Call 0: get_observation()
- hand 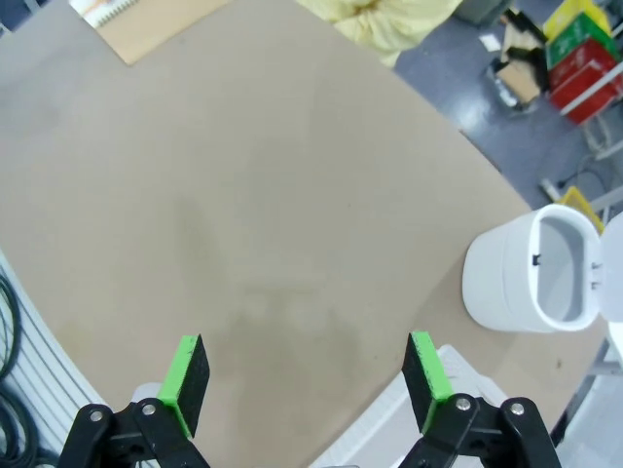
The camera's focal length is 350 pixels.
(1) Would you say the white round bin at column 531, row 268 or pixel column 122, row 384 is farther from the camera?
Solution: Pixel column 122, row 384.
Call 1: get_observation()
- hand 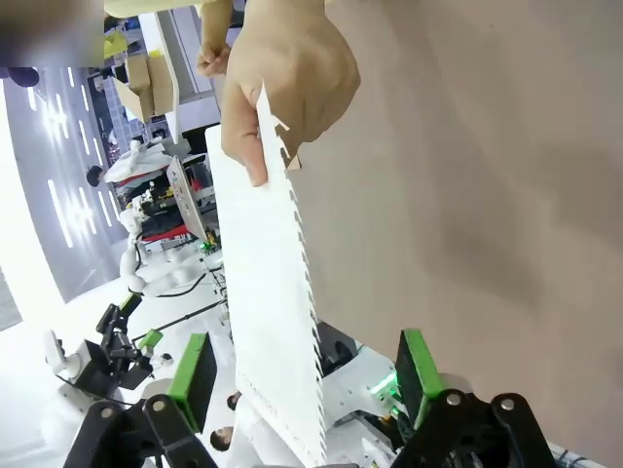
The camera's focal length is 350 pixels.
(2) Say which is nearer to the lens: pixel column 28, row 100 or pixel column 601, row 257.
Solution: Pixel column 601, row 257.
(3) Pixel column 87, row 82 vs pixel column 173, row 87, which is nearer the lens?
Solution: Pixel column 173, row 87.
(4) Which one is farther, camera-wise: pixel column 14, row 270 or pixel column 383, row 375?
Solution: Pixel column 14, row 270.
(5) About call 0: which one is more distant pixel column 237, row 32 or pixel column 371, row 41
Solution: Pixel column 371, row 41.
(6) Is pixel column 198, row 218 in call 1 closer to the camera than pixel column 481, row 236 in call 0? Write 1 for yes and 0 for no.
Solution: 0
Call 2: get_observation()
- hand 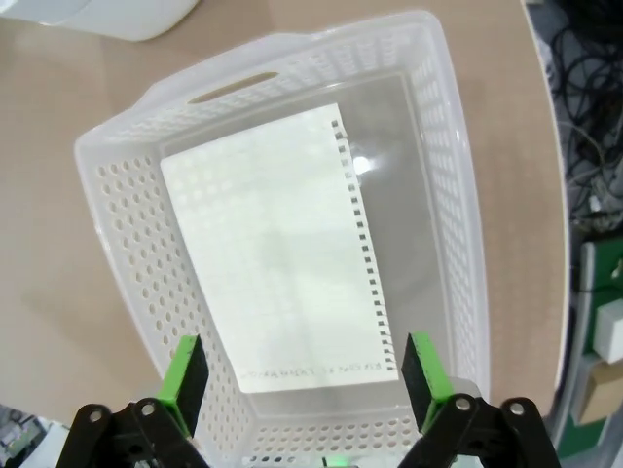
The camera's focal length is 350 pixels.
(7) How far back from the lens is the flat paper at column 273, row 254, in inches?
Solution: 10.0 inches.
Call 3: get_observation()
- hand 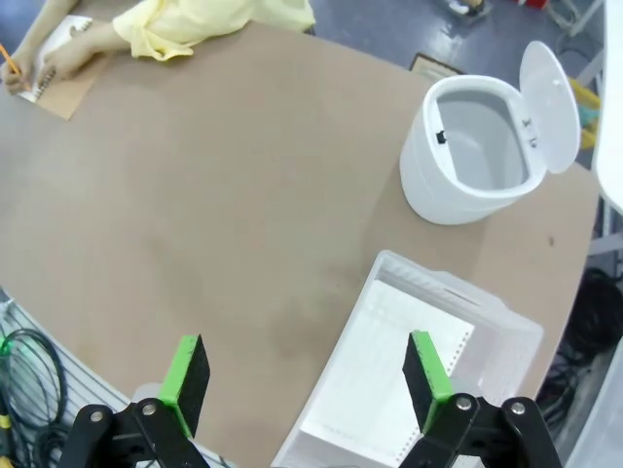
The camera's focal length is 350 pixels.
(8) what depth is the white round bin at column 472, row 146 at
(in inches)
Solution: 16.6 inches.
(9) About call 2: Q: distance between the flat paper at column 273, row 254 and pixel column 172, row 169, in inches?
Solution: 3.9 inches.
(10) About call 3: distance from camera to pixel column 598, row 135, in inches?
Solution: 17.6 inches.
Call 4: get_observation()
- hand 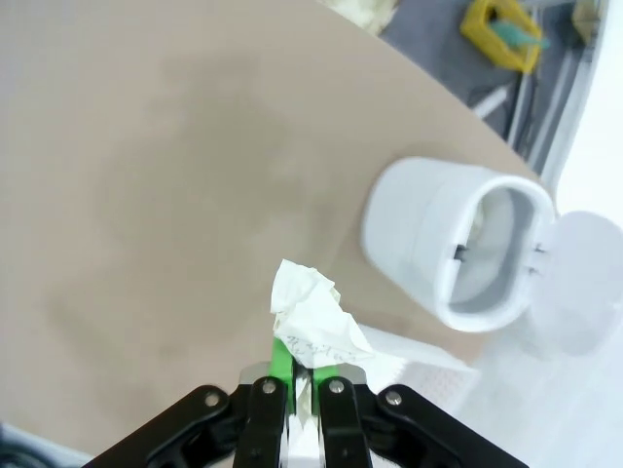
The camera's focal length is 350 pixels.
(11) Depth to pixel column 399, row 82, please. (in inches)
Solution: 12.9 inches.
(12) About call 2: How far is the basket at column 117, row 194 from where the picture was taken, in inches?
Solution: 8.0 inches.
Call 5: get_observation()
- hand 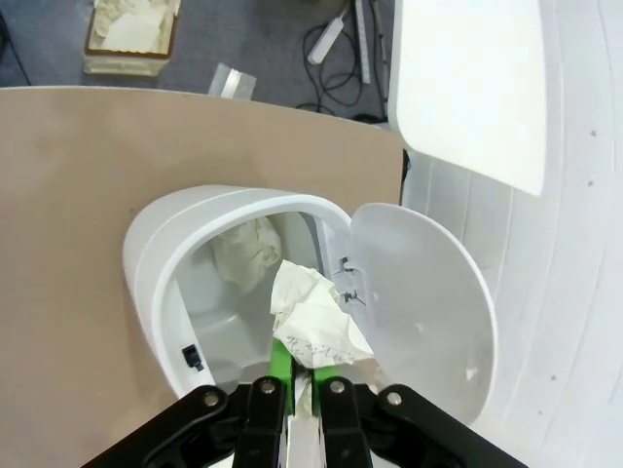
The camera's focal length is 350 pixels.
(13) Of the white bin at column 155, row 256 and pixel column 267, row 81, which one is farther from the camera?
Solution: Pixel column 267, row 81.
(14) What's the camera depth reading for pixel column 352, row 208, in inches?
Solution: 15.1 inches.
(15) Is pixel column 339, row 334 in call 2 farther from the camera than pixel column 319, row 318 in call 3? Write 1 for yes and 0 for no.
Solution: 0
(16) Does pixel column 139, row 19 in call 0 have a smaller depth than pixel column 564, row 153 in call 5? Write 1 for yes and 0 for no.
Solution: 1
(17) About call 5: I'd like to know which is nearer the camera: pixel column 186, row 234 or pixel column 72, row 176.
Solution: Pixel column 186, row 234.
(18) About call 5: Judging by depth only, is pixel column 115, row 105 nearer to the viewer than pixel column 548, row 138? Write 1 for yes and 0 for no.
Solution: 1
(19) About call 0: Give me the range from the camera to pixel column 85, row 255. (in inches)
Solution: 15.0 inches.
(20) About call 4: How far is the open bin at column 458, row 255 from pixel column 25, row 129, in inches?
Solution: 15.1 inches.
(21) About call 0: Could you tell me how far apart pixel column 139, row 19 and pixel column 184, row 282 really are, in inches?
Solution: 17.4 inches.
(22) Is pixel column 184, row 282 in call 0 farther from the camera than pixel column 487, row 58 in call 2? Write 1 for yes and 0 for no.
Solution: 1
